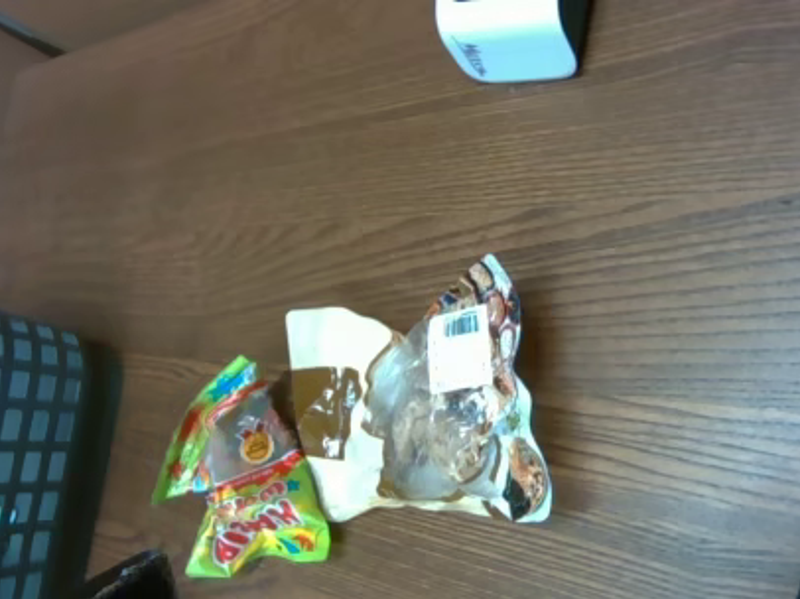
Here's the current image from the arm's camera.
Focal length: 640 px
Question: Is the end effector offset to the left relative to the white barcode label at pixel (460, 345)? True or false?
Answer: False.

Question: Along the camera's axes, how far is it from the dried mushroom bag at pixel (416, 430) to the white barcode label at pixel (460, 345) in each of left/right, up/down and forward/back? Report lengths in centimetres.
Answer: 2.8 cm to the right, 5.4 cm up, 2.0 cm back.

